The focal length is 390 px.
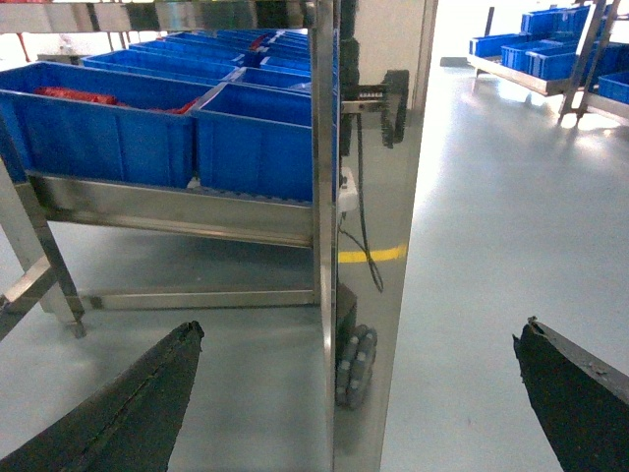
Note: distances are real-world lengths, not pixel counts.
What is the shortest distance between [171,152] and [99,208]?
20.0 cm

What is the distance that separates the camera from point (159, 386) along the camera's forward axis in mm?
83

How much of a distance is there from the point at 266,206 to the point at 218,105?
310mm

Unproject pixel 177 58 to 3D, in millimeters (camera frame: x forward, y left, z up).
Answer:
(1408, 514, 672)

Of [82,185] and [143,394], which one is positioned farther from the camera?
[82,185]

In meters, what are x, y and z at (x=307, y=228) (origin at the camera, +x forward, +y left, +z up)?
(0.884, 0.029, 0.036)

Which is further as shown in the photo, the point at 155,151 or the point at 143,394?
the point at 155,151

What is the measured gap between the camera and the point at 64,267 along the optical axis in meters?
0.819

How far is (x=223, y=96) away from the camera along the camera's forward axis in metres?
1.016

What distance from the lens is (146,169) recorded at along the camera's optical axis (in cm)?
85.2

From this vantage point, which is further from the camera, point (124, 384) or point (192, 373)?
point (192, 373)

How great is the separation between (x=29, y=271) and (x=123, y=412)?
34.16 inches

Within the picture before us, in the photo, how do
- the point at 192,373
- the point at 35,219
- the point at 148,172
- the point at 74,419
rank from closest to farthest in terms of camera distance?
the point at 74,419, the point at 192,373, the point at 35,219, the point at 148,172

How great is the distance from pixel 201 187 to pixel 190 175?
37 mm

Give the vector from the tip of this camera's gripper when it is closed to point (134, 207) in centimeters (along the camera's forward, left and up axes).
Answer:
(74.4, 41.0, 10.2)

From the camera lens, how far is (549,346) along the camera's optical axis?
8.5cm

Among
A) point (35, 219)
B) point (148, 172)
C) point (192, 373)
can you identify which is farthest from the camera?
point (148, 172)

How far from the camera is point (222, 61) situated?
1.590 meters

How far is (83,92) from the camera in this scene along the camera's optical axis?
3.405 feet

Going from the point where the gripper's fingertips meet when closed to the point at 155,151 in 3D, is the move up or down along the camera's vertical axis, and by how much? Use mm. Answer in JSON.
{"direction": "up", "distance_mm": 220}

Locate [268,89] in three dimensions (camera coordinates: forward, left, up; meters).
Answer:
(1.082, 0.141, 0.428)

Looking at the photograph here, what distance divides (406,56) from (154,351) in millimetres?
140

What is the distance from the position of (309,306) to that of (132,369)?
0.907 meters

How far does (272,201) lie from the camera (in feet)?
2.799

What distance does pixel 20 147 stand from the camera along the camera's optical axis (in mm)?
804

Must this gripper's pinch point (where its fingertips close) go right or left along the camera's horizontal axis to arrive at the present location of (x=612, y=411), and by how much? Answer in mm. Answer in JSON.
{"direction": "right", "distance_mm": 43}

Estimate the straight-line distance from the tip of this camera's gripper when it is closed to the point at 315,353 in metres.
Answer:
0.783
